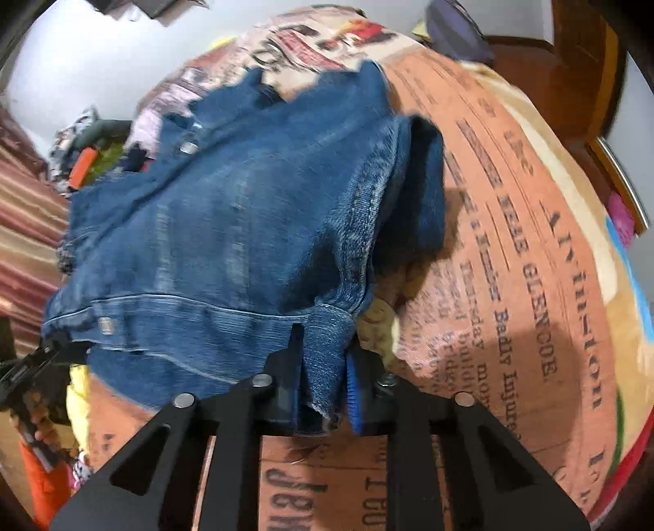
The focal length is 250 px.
the spot at <342, 293> distance from viewpoint: 0.116 m
nearest pick (the orange newspaper-print blanket seen at <511, 253>, the spot at <329, 391>): the spot at <329, 391>
estimated depth of the spot at <292, 266>: 0.126 m
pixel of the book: not visible
